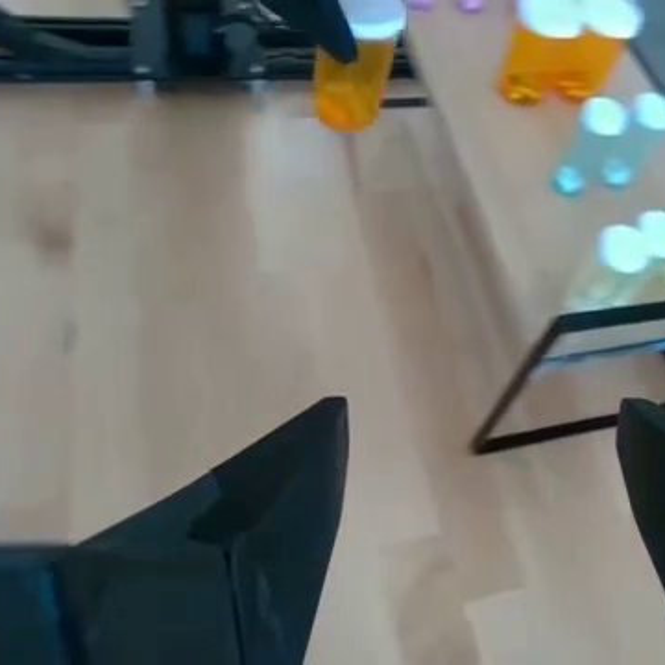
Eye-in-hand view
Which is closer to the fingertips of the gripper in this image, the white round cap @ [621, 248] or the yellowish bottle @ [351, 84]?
the white round cap
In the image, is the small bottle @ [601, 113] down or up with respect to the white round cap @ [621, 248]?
up
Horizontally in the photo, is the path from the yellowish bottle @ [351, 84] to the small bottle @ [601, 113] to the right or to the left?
right
